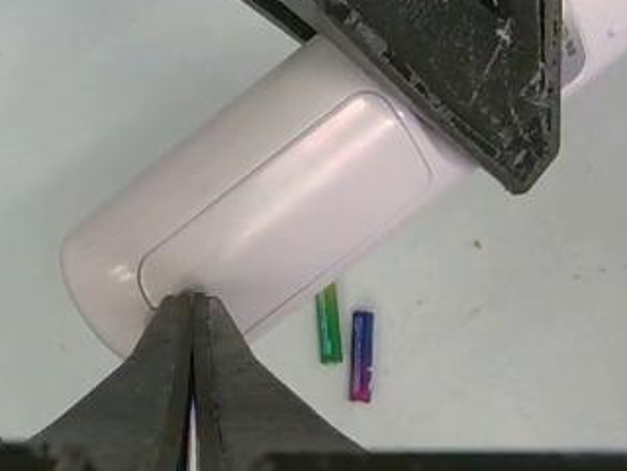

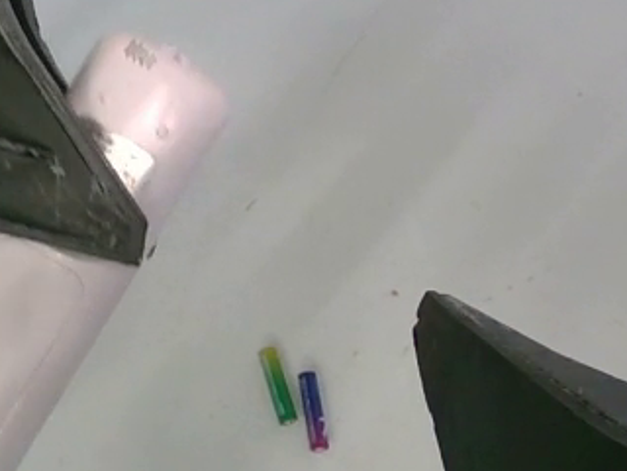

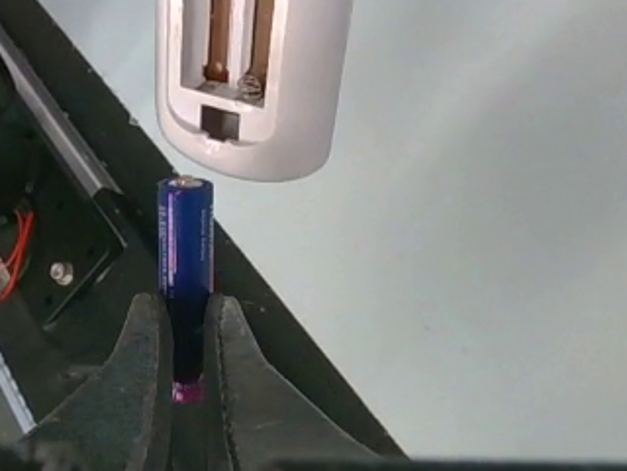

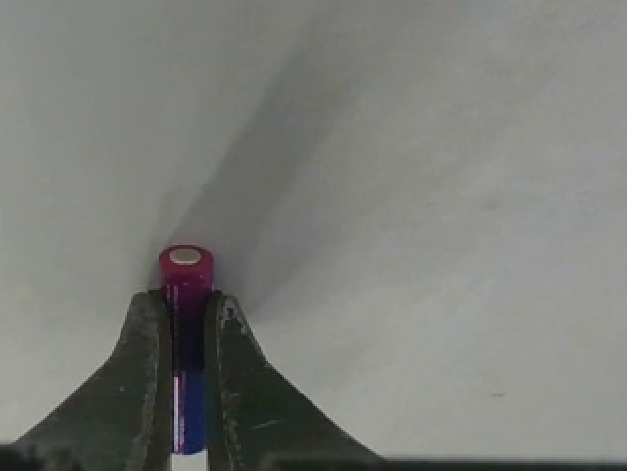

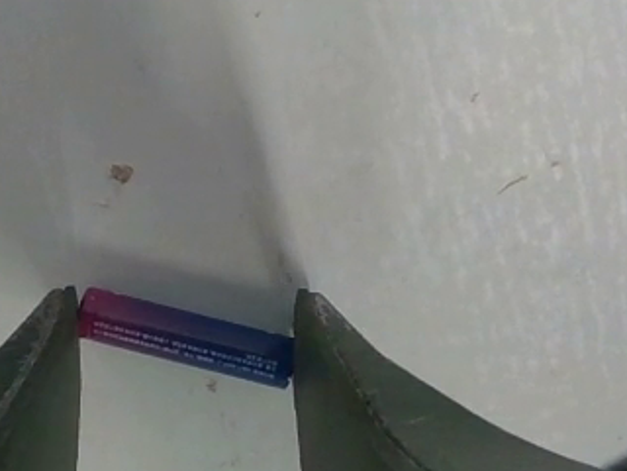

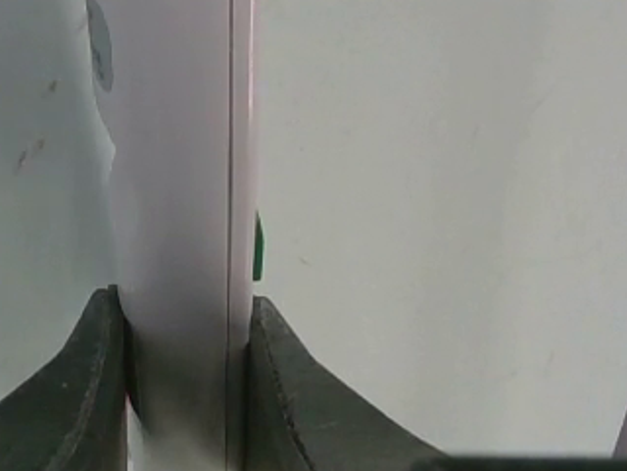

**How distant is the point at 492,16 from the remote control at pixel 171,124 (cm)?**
21.8cm

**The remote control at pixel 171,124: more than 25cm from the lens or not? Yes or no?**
No

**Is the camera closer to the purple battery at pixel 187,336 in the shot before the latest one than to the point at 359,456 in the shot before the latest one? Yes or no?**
No

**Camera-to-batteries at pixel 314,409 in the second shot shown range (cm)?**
42.2cm

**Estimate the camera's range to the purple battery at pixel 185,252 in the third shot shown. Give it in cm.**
13.8cm

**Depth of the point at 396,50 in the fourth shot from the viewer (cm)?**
13.2cm

